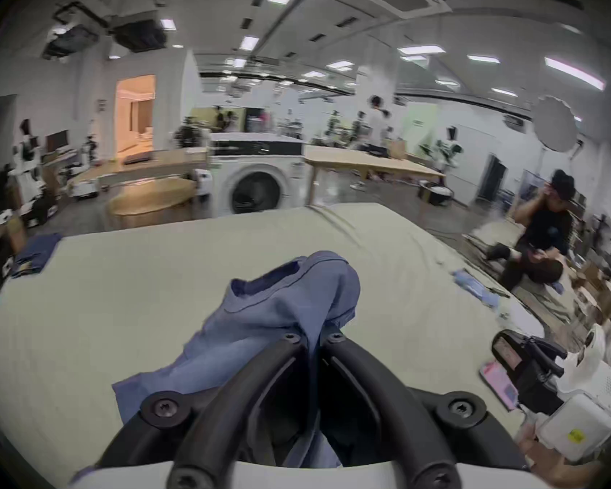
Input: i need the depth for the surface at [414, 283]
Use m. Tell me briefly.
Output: The surface at [414, 283] appears at a camera distance of 0.580 m.
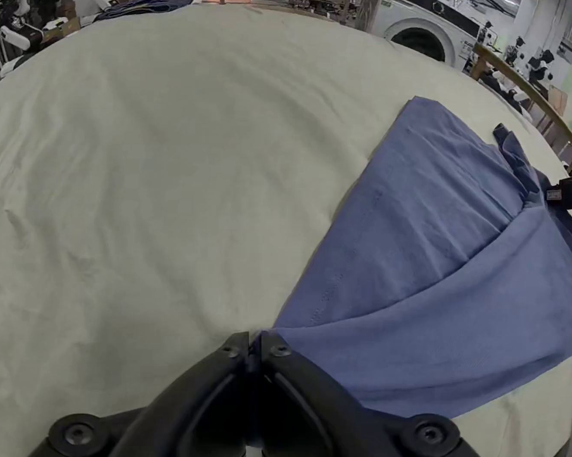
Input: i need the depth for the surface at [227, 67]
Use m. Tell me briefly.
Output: The surface at [227, 67] appears at a camera distance of 0.260 m.
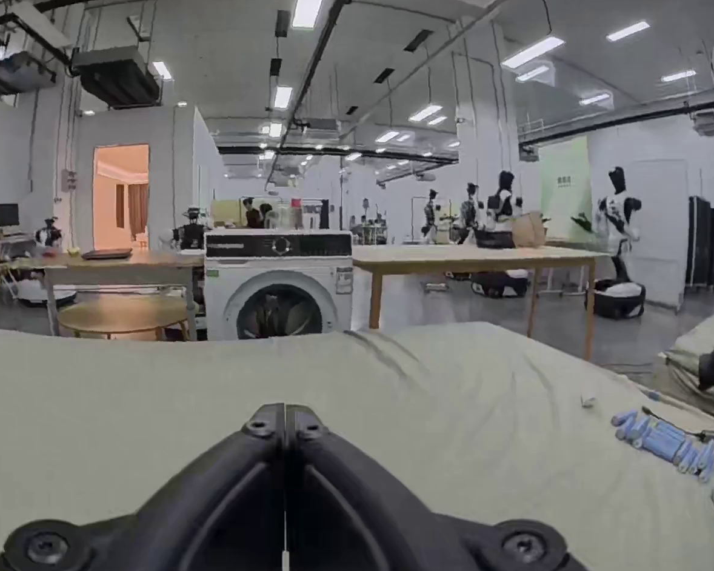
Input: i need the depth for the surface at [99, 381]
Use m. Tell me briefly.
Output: The surface at [99, 381] appears at a camera distance of 0.531 m.
